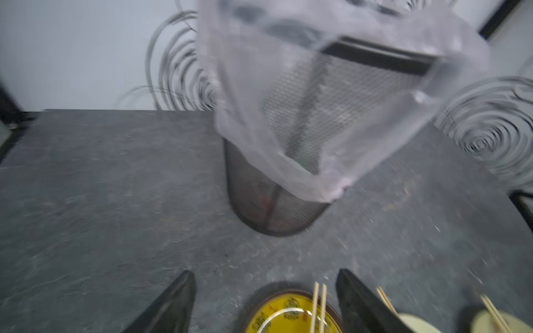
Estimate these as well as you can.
Q1. gripper has to go right for the bin at (273, 207)? Format: JSON
A1. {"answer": true}

Q2. Where's the yellow plate at (276, 317) relative to the claw, left or right? Format: JSON
A2. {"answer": "right"}

Q3. For alignment with the yellow plate at (276, 317), how much vertical motion in the tool frame does the gripper need (mm)? A rough figure will do. Format: JSON Use signs: + is down.
A3. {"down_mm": 173}

Q4. How much does the wrist need to advance for the fingertips to be even with the yellow plate at (276, 317) (mm)? A rough figure will do. Format: JSON
A4. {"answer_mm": 67}

Q5. Estimate depth: the bin at (273, 207). [mm] A rough figure will do. Format: JSON
A5. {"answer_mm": 239}

